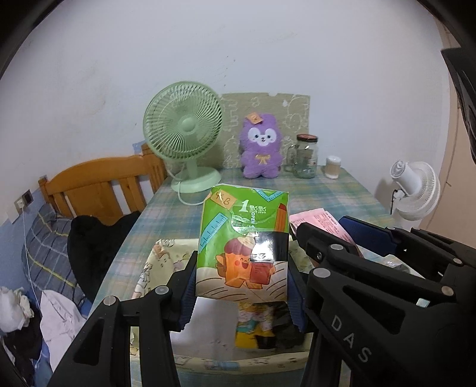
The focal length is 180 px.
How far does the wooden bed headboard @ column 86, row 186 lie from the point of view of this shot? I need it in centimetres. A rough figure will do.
Estimated at 67 cm.
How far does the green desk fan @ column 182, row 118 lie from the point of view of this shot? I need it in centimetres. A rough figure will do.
Estimated at 39 cm.
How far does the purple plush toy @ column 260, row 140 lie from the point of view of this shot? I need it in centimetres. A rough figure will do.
Estimated at 55 cm.
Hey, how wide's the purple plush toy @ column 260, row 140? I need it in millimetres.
Close to 130 mm.
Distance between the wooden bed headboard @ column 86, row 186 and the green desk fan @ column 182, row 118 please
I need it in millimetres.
Estimated: 688 mm.
